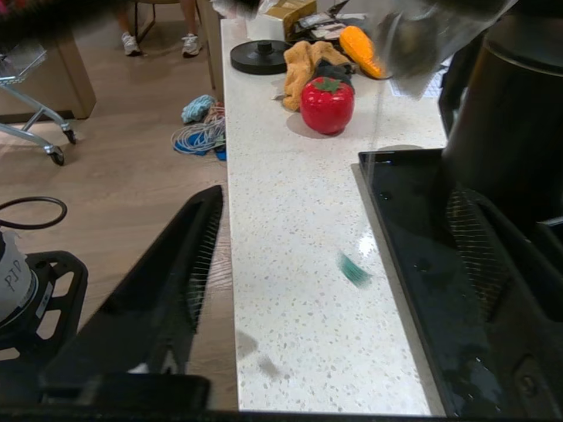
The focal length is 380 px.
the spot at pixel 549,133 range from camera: 27.5 centimeters
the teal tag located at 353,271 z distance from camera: 36.2 centimeters
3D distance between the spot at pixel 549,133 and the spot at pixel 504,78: 5.5 centimeters
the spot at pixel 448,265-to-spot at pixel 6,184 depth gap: 164.1 centimeters
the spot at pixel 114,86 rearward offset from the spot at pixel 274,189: 232.2 centimeters
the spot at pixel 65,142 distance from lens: 223.7 centimeters
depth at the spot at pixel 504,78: 27.3 centimeters
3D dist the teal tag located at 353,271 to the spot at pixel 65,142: 232.7 centimeters
